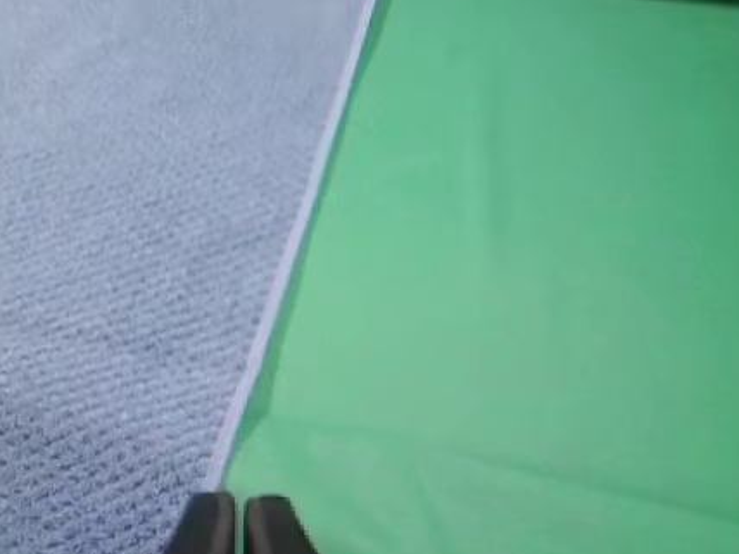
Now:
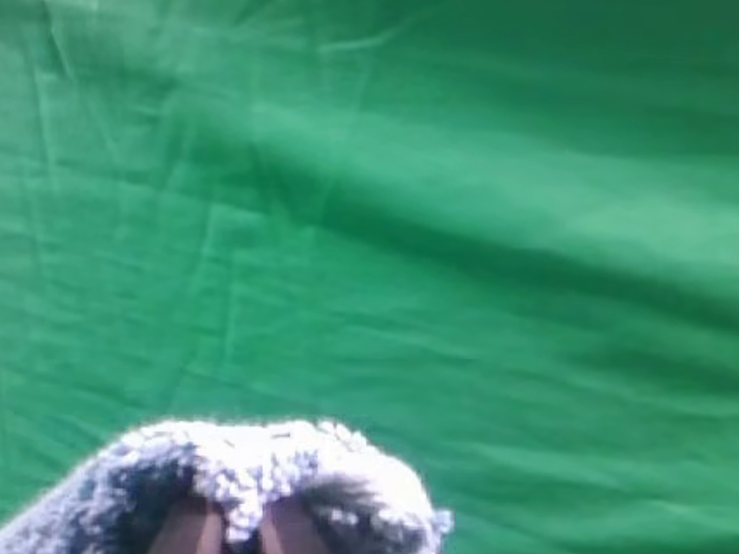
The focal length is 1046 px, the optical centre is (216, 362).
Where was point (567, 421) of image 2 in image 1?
out of view
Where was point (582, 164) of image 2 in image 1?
out of view
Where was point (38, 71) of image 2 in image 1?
out of view
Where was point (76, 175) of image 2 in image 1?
out of view
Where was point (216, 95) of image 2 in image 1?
out of view
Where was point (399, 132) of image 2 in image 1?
out of view
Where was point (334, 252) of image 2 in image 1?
out of view
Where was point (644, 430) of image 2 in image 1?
out of view
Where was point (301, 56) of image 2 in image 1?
out of view
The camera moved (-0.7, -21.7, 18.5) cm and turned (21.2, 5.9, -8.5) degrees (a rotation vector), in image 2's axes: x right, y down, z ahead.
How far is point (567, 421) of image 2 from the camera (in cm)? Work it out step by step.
In image 1: out of view, so can't triangulate
Depth ~ 36.3 cm
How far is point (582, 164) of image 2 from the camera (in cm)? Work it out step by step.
In image 1: out of view, so can't triangulate
Depth ~ 32.3 cm
